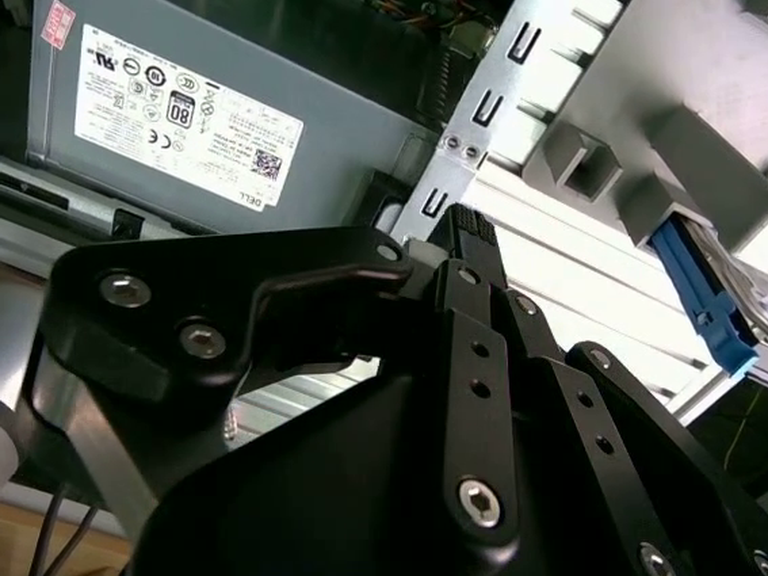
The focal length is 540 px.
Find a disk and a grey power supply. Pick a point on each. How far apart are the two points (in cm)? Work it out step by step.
Disk: at (706, 300), depth ~ 27.4 cm
Grey power supply: at (218, 103), depth ~ 18.9 cm
Offset in the image plane ~ 22.8 cm
Depth offset = 27.4 - 18.9 = 8.5 cm
Straight-line distance = sqrt(offset in the image plane**2 + depth offset**2) = sqrt(22.8**2 + 8.5**2) = 24.3 cm
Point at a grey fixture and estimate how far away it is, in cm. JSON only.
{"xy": [706, 157], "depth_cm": 28.2}
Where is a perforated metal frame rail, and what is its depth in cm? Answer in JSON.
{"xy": [480, 103], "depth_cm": 16.9}
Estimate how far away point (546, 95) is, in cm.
33.5
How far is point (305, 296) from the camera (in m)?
0.096
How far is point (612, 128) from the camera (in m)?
0.340
